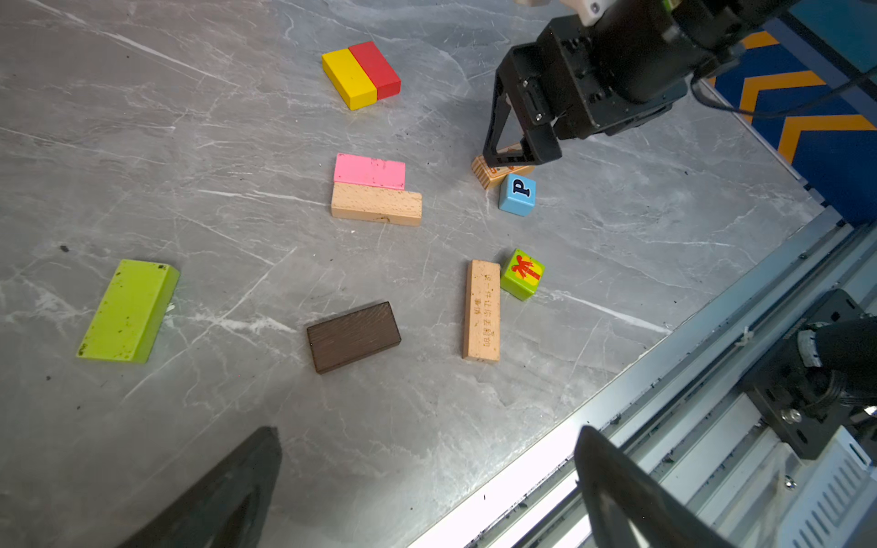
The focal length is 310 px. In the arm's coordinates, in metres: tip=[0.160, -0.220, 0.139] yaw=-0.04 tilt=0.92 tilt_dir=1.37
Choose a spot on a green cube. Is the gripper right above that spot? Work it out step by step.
Green cube: at (522, 274)
Spot straight below the gripper: (386, 433)
Offset right in the picture: about 0.104 m
Offset up in the picture: about 0.108 m
Picture right, in the arm's axes = (cos(yaw), sin(yaw)) = (cos(-0.04), sin(-0.04)) = (0.999, -0.040)
Picture up, in the arm's axes = (-sin(yaw), cos(yaw)) = (0.040, 0.999)
Move = offset right * picture right + offset up * picture up = 0.104 * (0.999, -0.040) + 0.108 * (0.040, 0.999) = (0.108, 0.104) m
Target = tip + move = (0.160, -0.220) + (0.108, 0.104) = (0.268, -0.116) m
Length of the move = sqrt(0.108^2 + 0.104^2) = 0.150 m
Lined up (within 0.02 m)? 0.150 >= 0.02, so no
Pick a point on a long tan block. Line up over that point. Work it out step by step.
Long tan block: at (482, 311)
Spot straight below the gripper: (386, 433)
Offset right in the picture: about 0.069 m
Offset up in the picture: about 0.080 m
Picture right, in the arm's axes = (cos(yaw), sin(yaw)) = (cos(-0.04), sin(-0.04)) = (0.999, -0.040)
Picture up, in the arm's axes = (-sin(yaw), cos(yaw)) = (0.040, 0.999)
Move = offset right * picture right + offset up * picture up = 0.069 * (0.999, -0.040) + 0.080 * (0.040, 0.999) = (0.072, 0.077) m
Target = tip + move = (0.160, -0.220) + (0.072, 0.077) = (0.232, -0.143) m
Length of the move = sqrt(0.072^2 + 0.077^2) = 0.105 m
Lined up before the move (within 0.02 m)? 0.105 >= 0.02, so no
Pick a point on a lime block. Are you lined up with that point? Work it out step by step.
Lime block: at (128, 311)
Spot straight below the gripper: (386, 433)
Offset right in the picture: about -0.167 m
Offset up in the picture: about 0.068 m
Picture right, in the arm's axes = (cos(yaw), sin(yaw)) = (cos(-0.04), sin(-0.04)) = (0.999, -0.040)
Picture up, in the arm's axes = (-sin(yaw), cos(yaw)) = (0.040, 0.999)
Move = offset right * picture right + offset up * picture up = -0.167 * (0.999, -0.040) + 0.068 * (0.040, 0.999) = (-0.164, 0.075) m
Target = tip + move = (0.160, -0.220) + (-0.164, 0.075) = (-0.004, -0.145) m
Length of the move = sqrt((-0.164)^2 + 0.075^2) = 0.180 m
Lined up (within 0.02 m)? 0.180 >= 0.02, so no
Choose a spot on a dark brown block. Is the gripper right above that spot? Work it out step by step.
Dark brown block: at (353, 337)
Spot straight below the gripper: (386, 433)
Offset right in the picture: about -0.027 m
Offset up in the picture: about 0.057 m
Picture right, in the arm's axes = (cos(yaw), sin(yaw)) = (cos(-0.04), sin(-0.04)) = (0.999, -0.040)
Picture up, in the arm's axes = (-sin(yaw), cos(yaw)) = (0.040, 0.999)
Move = offset right * picture right + offset up * picture up = -0.027 * (0.999, -0.040) + 0.057 * (0.040, 0.999) = (-0.025, 0.058) m
Target = tip + move = (0.160, -0.220) + (-0.025, 0.058) = (0.135, -0.162) m
Length of the move = sqrt((-0.025)^2 + 0.058^2) = 0.063 m
Lined up (within 0.02 m)? 0.063 >= 0.02, so no
